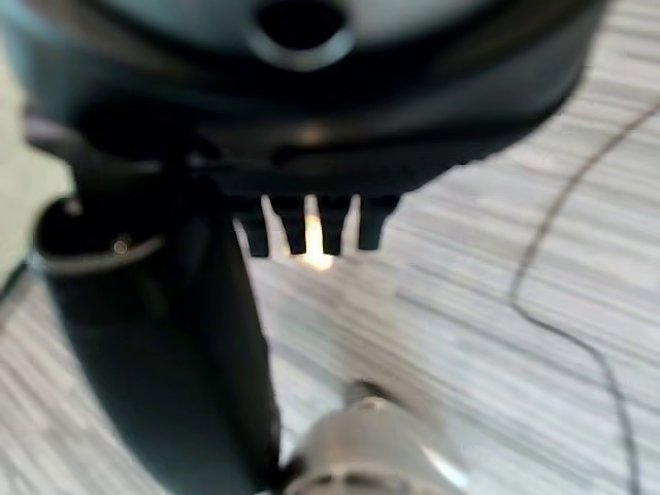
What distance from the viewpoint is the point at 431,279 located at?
0.624m

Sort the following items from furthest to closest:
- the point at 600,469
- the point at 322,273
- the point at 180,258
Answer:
the point at 322,273 → the point at 600,469 → the point at 180,258

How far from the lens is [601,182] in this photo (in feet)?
1.960

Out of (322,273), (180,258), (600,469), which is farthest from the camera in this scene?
(322,273)

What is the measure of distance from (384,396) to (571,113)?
0.718 metres

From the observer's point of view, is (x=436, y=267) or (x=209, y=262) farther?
(x=436, y=267)

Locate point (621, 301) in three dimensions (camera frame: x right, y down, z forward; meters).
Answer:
(0.493, 0.072, 0.520)

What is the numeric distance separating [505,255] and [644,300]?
0.217 metres

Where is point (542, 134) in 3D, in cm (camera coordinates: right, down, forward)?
(46.1, -26.7, 66.8)

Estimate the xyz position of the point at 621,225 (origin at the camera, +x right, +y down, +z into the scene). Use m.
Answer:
(0.530, -0.061, 0.559)

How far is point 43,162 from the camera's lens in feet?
2.674

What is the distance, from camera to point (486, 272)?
59.7 centimetres

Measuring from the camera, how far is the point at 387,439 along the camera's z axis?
170 millimetres

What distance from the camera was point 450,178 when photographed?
693 mm

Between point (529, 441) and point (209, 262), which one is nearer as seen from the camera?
point (209, 262)

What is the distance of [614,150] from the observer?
61.6 cm

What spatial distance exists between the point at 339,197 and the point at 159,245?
0.163ft

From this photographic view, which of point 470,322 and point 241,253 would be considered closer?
point 241,253

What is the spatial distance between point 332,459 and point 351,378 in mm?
485

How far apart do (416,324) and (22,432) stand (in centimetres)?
102.8

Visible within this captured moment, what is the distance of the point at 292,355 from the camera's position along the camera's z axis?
65.7 centimetres

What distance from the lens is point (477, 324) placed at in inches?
22.52

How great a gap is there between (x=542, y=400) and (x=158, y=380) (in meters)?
0.620
